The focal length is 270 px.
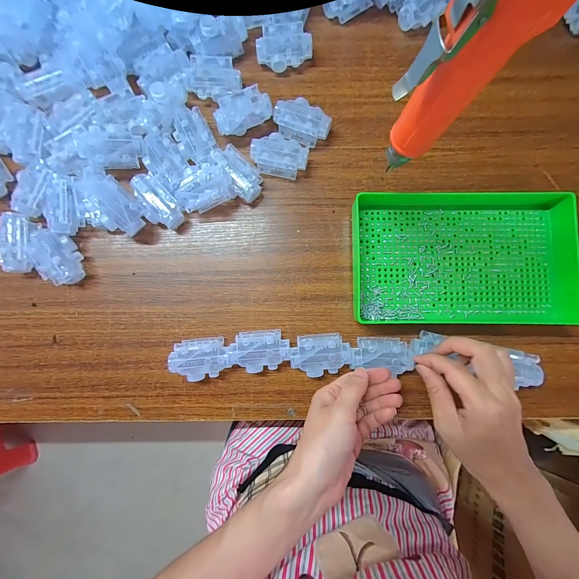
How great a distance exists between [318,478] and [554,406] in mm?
307

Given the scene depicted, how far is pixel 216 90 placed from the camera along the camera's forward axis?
342 mm

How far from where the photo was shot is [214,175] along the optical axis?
30.0 centimetres

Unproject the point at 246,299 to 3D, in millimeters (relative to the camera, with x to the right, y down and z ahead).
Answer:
(-53, 12, 341)

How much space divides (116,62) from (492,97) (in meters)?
0.466

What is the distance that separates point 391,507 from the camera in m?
0.304

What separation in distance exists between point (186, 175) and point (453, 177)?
332 millimetres

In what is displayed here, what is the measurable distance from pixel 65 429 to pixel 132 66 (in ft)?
3.914

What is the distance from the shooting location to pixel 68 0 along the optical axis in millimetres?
309

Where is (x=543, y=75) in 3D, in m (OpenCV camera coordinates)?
(0.327, -0.276, 0.353)

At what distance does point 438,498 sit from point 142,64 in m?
0.709

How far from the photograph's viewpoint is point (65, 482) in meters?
1.015

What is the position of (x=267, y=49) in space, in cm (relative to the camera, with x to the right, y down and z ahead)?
(-2.7, -29.8, 34.1)

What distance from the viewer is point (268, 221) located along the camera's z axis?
34.8 centimetres

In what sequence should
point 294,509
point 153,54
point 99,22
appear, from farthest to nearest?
point 153,54
point 99,22
point 294,509

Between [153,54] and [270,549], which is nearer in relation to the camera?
[270,549]

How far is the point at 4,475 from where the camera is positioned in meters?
0.892

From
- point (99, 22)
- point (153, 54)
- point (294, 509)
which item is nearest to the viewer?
point (294, 509)

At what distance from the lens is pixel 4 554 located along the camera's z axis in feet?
3.096

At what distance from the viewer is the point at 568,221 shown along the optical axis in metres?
0.308

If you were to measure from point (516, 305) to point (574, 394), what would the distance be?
126 millimetres

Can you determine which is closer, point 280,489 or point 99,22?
point 280,489

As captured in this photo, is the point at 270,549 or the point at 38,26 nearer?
the point at 270,549
